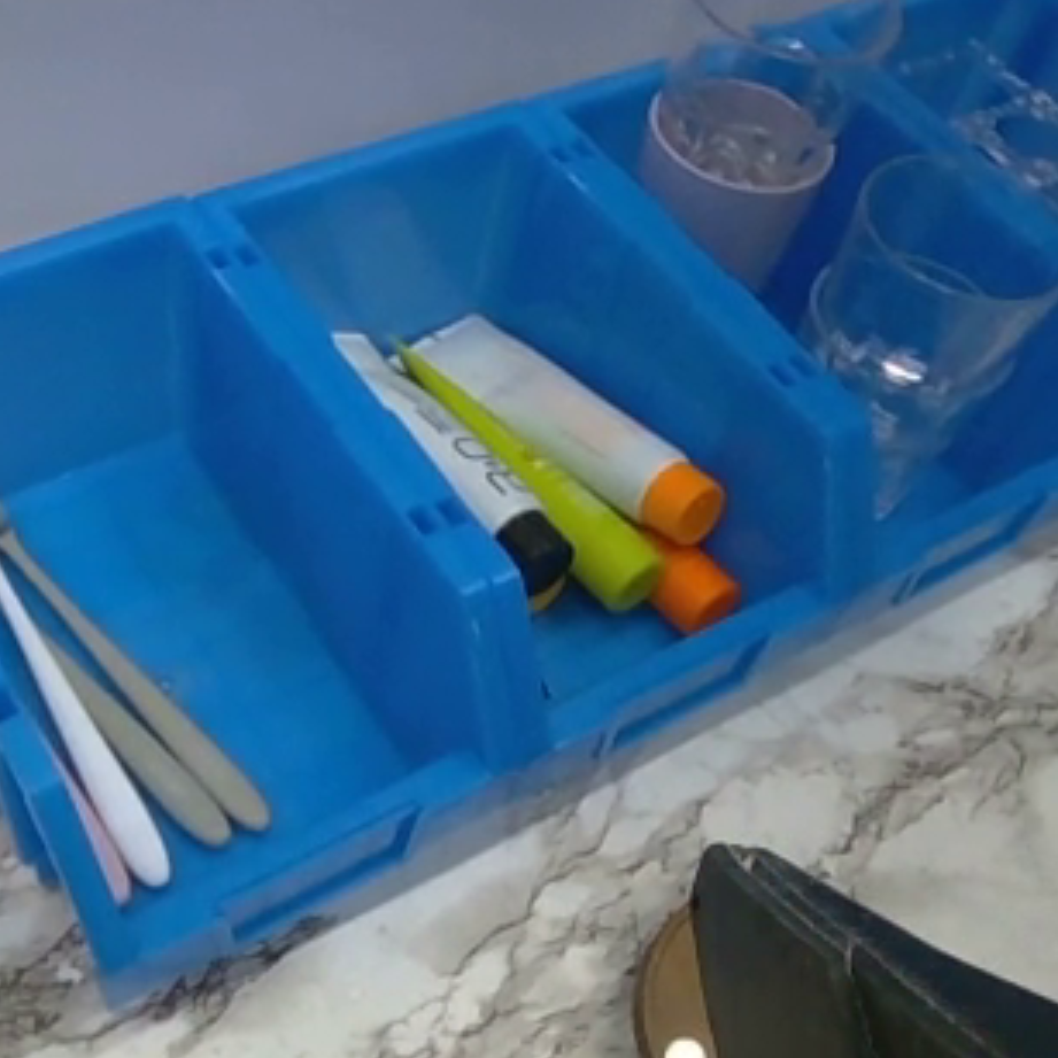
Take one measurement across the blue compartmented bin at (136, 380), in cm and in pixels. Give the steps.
Real size ≈ 25.1 cm
Opposite edges: (490, 113), (726, 698)
Size in pixels = √((726 − 490)² + (698 − 113)²) = 631 px
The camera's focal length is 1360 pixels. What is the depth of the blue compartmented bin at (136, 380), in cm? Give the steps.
Depth = focal length × real size ÷ size in pixels = 1360 × 25.1 ÷ 631 = 54.1 cm
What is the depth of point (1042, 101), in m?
0.64
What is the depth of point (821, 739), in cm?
53.4
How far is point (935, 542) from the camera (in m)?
0.52
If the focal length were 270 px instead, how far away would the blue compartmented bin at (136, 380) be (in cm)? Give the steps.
Depth = focal length × real size ÷ size in pixels = 270 × 25.1 ÷ 631 = 10.7 cm
